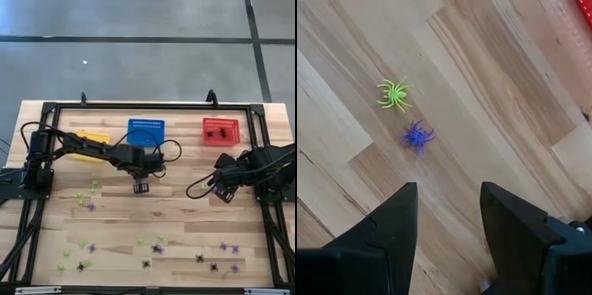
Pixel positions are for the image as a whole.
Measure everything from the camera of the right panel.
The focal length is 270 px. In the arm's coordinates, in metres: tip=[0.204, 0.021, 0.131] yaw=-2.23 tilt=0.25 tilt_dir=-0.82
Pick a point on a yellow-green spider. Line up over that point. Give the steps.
Yellow-green spider: pixel (394, 94)
Where the gripper would land: (432, 149)
Error right in the image ~ -0.035 m
Error up in the image ~ 0.051 m
Image right, in the arm's axes = (cos(yaw), sin(yaw)) = (cos(-2.23), sin(-2.23)) = (-0.612, -0.790)
Image up, in the arm's axes = (-sin(yaw), cos(yaw)) = (0.790, -0.612)
Move = error right * image right + error up * image up = -0.035 * (-0.612, -0.790) + 0.051 * (0.790, -0.612) = (0.062, -0.004) m
New position = tip + move = (0.204, 0.021) + (0.062, -0.004) = (0.266, 0.017) m
Distance to move = sqrt(0.062**2 + (-0.004)**2) = 0.062 m
Lined up before moving (within 0.02 m)? 0.062 >= 0.02, so no
